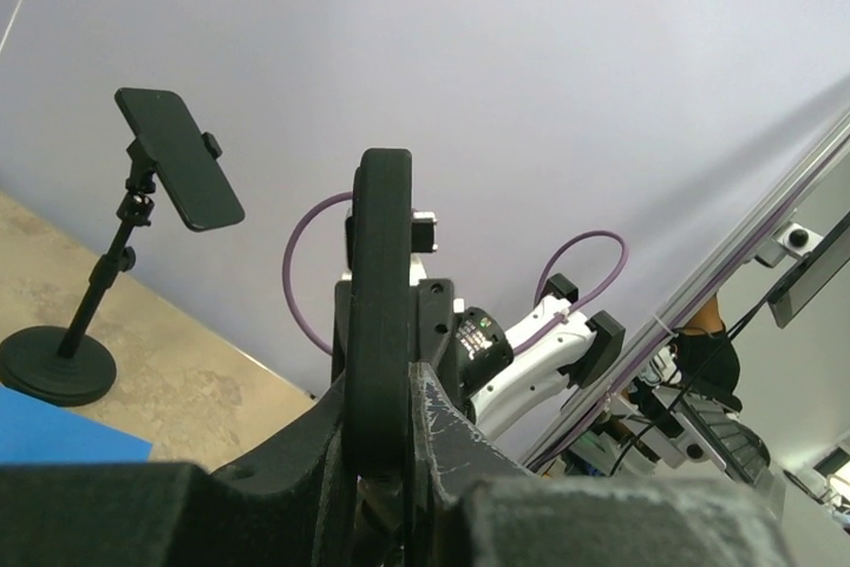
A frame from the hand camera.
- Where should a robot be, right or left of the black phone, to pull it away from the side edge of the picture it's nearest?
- Right
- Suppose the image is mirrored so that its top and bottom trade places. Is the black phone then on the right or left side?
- Left
